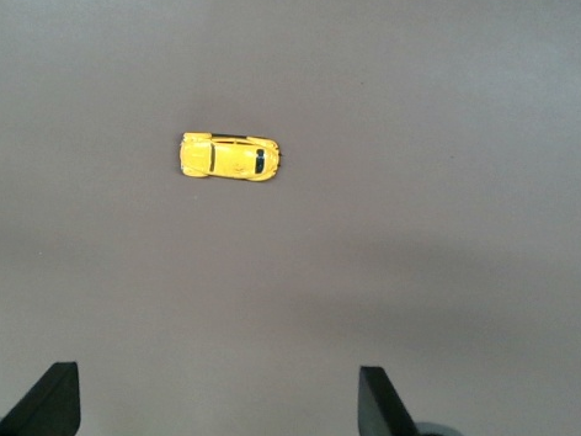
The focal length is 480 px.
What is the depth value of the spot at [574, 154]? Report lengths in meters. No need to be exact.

0.54 meters.

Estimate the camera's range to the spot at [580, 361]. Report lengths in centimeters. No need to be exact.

60 centimeters.

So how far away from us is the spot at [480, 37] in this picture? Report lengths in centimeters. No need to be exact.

50 centimeters.

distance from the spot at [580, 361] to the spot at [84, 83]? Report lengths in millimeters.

661 millimeters.

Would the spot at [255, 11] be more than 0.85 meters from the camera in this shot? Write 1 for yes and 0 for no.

0

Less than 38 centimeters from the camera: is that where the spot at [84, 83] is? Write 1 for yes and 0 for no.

0

